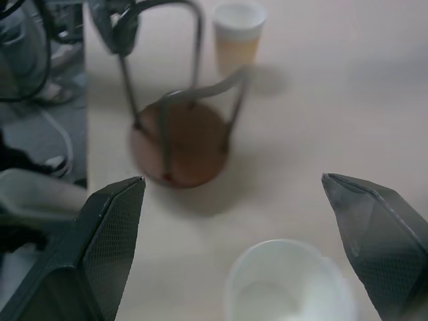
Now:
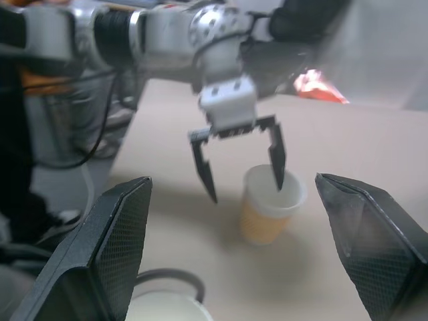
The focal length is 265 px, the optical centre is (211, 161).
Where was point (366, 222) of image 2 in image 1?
on the gripper
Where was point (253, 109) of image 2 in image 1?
out of view
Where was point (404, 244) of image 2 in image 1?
on the gripper
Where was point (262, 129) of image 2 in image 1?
out of view
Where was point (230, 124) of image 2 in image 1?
out of view
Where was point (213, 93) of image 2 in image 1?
out of view
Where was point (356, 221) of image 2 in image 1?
on the gripper
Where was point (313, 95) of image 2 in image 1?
out of view
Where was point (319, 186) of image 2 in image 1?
on the gripper
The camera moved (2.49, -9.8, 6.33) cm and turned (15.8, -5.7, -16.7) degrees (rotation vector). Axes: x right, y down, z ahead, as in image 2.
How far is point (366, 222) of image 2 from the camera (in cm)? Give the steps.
Match in image 1: it moves with the camera, so can't triangulate
Depth by eye: about 7.1 cm
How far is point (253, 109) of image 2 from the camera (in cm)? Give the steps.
Match in image 1: out of view, so can't triangulate
Depth by eye: about 25.4 cm
